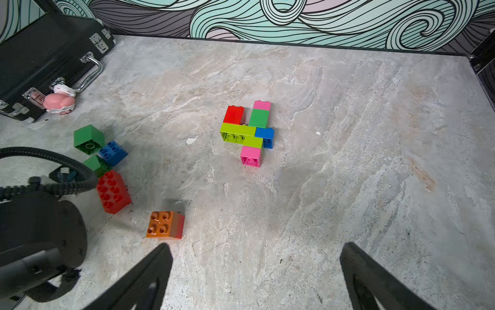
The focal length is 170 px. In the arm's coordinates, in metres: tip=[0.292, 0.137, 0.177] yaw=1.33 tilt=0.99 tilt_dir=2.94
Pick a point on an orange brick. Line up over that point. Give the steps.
Orange brick: at (165, 226)
Where the gripper would land: (259, 259)
Error right in the image ≈ -0.125 m
Error up in the image ≈ 0.033 m
Image right, in the arm's axes = (cos(yaw), sin(yaw)) = (cos(1.33), sin(1.33)) = (0.238, 0.971)
Image up, in the arm's axes = (-sin(yaw), cos(yaw)) = (-0.971, 0.238)
Move = error right · image right + error up · image up = -0.125 · (0.238, 0.971) + 0.033 · (-0.971, 0.238) = (-0.062, -0.114) m
Goal = tip + move = (0.292, 0.137) + (-0.062, -0.114) = (0.230, 0.023) m
Distance to move = √((-0.062)² + (-0.114)²) = 0.130 m
Lined up already (within 0.02 m)? 0.130 ≥ 0.02, so no
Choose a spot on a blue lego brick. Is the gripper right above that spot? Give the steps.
Blue lego brick: at (112, 153)
Where the gripper would land: (259, 259)
Error right in the image ≈ -0.271 m
Error up in the image ≈ 0.154 m
Image right, in the arm's axes = (cos(yaw), sin(yaw)) = (cos(1.33), sin(1.33)) = (0.238, 0.971)
Image up, in the arm's axes = (-sin(yaw), cos(yaw)) = (-0.971, 0.238)
Move = error right · image right + error up · image up = -0.271 · (0.238, 0.971) + 0.154 · (-0.971, 0.238) = (-0.214, -0.226) m
Goal = tip + move = (0.292, 0.137) + (-0.214, -0.226) = (0.078, -0.089) m
Distance to move = √((-0.214)² + (-0.226)²) = 0.311 m
Lined up (within 0.02 m)? 0.311 ≥ 0.02, so no
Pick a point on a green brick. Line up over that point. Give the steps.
Green brick: at (88, 137)
Where the gripper would land: (259, 259)
Error right in the image ≈ -0.324 m
Error up in the image ≈ 0.182 m
Image right, in the arm's axes = (cos(yaw), sin(yaw)) = (cos(1.33), sin(1.33)) = (0.238, 0.971)
Image up, in the arm's axes = (-sin(yaw), cos(yaw)) = (-0.971, 0.238)
Move = error right · image right + error up · image up = -0.324 · (0.238, 0.971) + 0.182 · (-0.971, 0.238) = (-0.254, -0.271) m
Goal = tip + move = (0.292, 0.137) + (-0.254, -0.271) = (0.038, -0.134) m
Distance to move = √((-0.254)² + (-0.271)²) = 0.371 m
Lined up already (within 0.02 m)? 0.371 ≥ 0.02, so no
